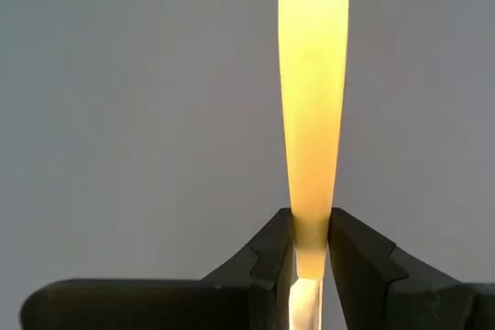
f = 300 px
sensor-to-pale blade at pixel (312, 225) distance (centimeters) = 9.9
